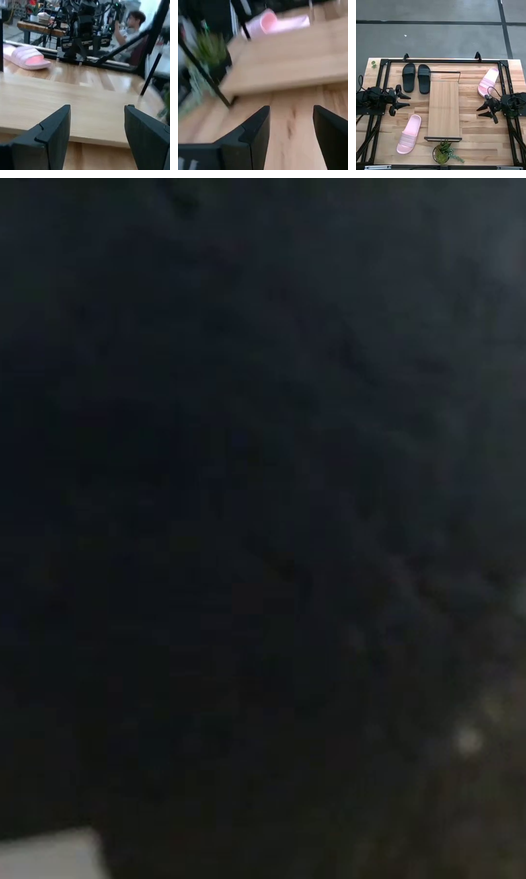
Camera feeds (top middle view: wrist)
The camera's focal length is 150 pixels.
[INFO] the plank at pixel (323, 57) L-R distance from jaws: right by 6.4 cm
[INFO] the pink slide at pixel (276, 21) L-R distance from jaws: left by 2.0 cm
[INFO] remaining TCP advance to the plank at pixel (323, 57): 16.4 cm
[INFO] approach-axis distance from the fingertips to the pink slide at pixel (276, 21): 44.1 cm
